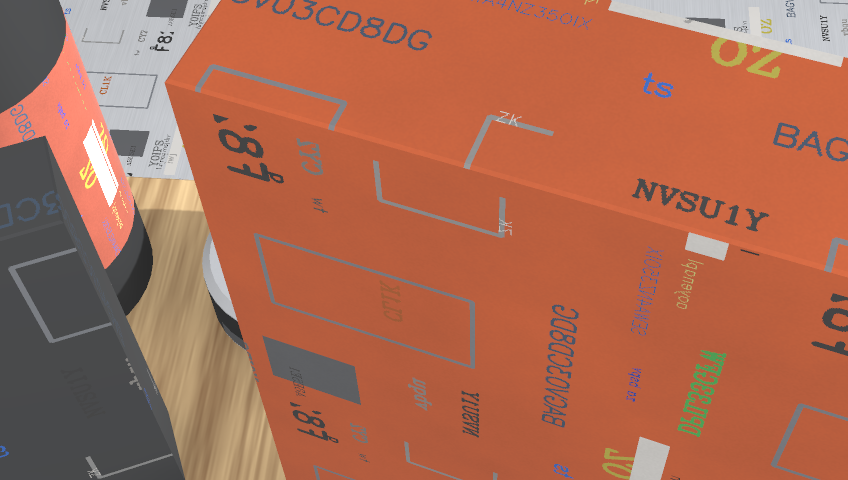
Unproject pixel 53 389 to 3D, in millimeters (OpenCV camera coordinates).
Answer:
(-133, 53, 440)

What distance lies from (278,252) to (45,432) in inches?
7.24

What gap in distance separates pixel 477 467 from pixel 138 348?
174mm

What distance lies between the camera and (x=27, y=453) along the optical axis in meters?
0.47

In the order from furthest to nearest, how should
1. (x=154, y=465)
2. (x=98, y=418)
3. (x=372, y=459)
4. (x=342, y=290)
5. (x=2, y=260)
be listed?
(x=154, y=465), (x=98, y=418), (x=372, y=459), (x=2, y=260), (x=342, y=290)

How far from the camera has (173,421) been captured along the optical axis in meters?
0.55

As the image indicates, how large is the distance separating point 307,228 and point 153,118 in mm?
1329

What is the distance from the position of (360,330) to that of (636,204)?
0.11 metres

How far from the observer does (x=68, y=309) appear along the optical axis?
1.336 ft

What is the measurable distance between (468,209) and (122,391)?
0.743ft

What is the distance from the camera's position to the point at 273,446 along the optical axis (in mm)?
539

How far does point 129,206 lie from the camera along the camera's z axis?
0.56m

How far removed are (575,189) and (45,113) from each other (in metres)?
0.27

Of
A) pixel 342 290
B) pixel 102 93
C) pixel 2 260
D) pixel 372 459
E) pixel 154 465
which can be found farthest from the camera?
pixel 102 93

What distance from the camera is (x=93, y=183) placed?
51.3cm

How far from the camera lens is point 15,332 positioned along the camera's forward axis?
407 millimetres

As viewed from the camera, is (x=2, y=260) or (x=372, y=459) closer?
(x=2, y=260)

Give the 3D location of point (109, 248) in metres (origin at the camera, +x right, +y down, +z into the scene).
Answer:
(-0.139, 0.004, 0.543)

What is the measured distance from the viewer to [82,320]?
41.4cm

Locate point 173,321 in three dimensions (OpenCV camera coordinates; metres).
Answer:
(-0.118, 0.038, 0.578)

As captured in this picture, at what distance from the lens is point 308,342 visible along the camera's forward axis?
0.36 m

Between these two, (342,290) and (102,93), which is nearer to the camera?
(342,290)

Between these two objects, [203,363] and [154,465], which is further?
[203,363]
